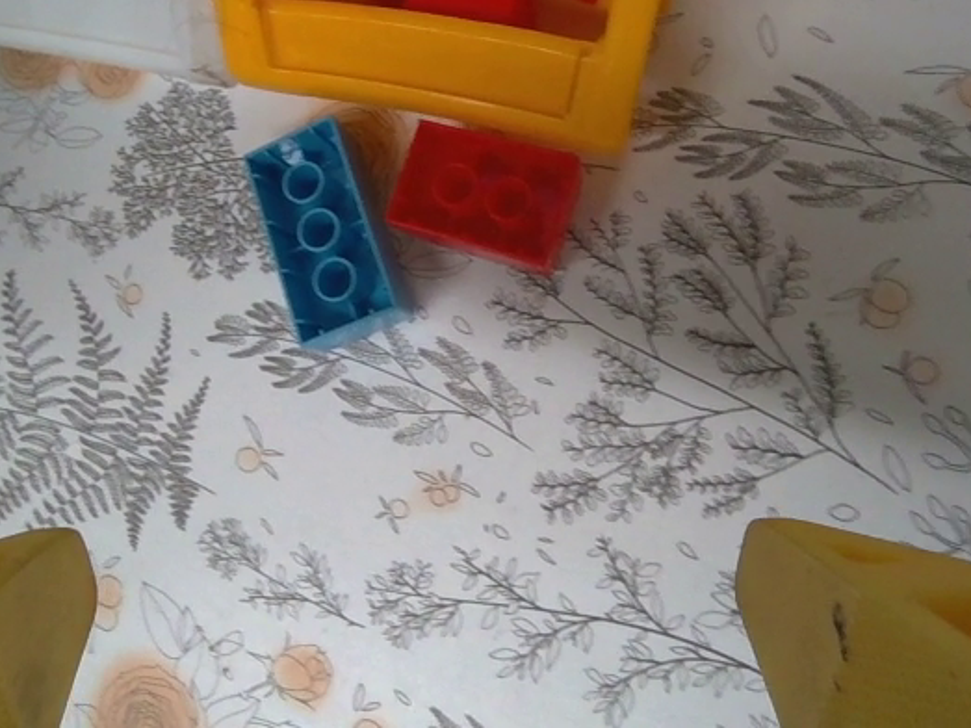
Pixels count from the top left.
Keeping the gripper fixed, to line up with it the red brick at x=483, y=194 would have to be pushed in this view to the left.
For it to be horizontally centred in the picture, the blue brick at x=327, y=231 would have to travel to the right.
